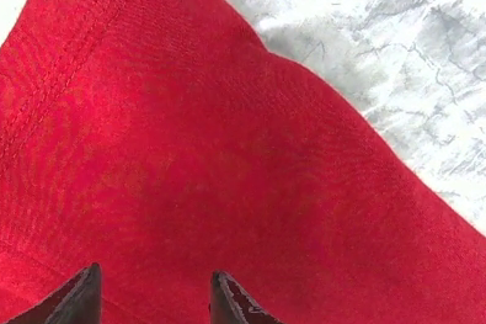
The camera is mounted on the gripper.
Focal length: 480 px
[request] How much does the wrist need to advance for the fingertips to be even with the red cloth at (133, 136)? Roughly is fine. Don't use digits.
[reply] Two inches.
